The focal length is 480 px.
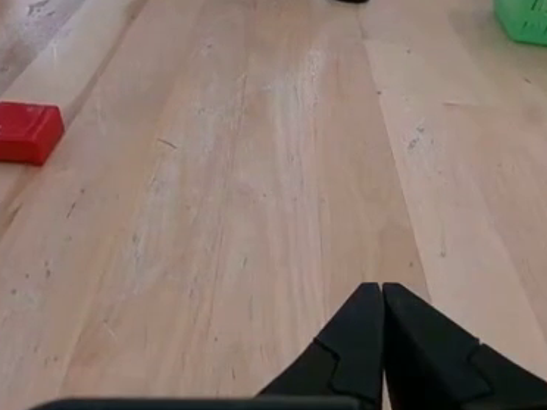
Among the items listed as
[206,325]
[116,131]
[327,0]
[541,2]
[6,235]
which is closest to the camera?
[206,325]

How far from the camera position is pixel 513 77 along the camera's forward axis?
0.377 meters

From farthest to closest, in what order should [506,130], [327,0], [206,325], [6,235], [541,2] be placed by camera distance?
[327,0] > [541,2] > [506,130] > [6,235] > [206,325]

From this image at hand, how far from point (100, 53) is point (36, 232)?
18.0cm

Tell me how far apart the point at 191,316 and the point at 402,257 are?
99mm

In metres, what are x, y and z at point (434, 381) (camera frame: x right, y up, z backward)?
(0.022, -0.024, -0.063)

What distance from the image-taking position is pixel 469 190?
264 millimetres

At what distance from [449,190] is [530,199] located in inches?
1.89

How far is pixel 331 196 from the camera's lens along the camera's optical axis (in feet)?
0.834

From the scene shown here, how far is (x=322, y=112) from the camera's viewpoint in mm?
317

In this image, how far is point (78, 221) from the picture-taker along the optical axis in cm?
23.4

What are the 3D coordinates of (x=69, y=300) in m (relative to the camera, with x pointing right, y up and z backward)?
(-0.080, -0.038, -0.201)

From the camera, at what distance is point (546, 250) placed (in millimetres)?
229

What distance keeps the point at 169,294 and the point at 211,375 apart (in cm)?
4.2

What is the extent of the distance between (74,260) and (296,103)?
6.87 inches

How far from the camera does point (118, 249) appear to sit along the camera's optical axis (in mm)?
222

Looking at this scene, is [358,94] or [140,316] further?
[358,94]

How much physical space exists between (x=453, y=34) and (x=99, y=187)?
0.349 metres

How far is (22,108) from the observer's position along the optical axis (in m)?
0.271

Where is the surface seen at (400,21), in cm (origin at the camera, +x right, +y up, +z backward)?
(12.2, 17.6, -45.0)

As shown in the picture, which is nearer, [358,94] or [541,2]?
[358,94]

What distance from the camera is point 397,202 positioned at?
253mm

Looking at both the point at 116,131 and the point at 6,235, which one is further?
the point at 116,131
